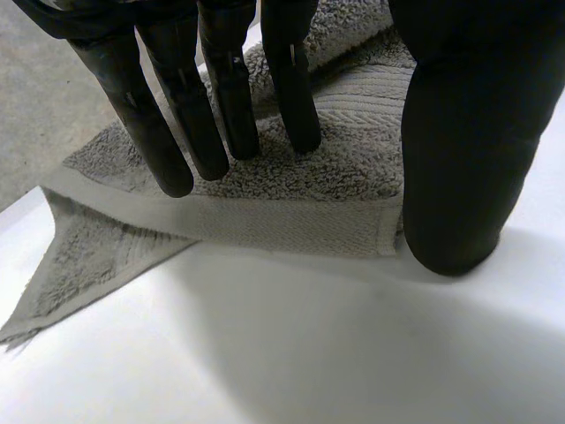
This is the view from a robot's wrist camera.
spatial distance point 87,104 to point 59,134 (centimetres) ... 6.2
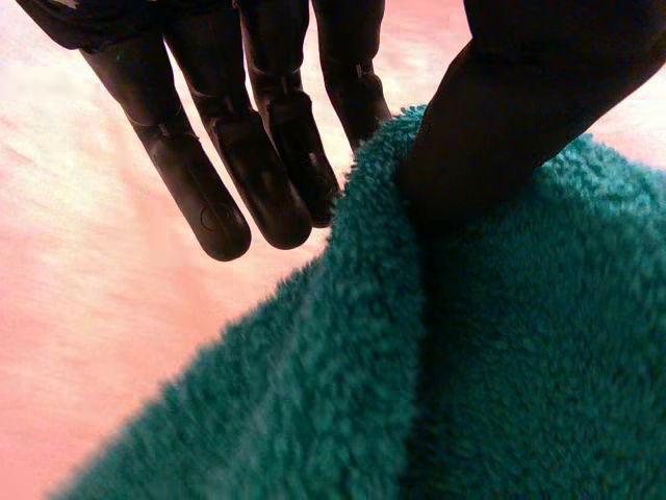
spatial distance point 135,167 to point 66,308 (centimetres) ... 23.5
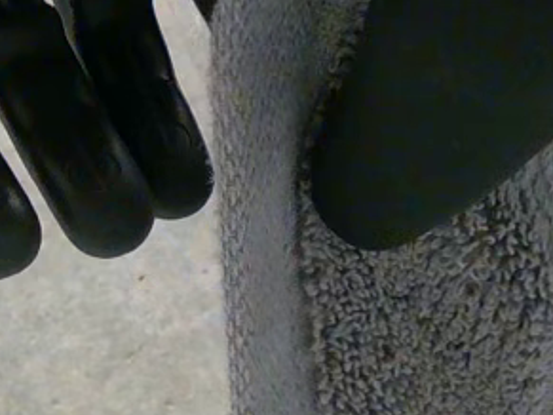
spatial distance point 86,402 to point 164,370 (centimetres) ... 7.0
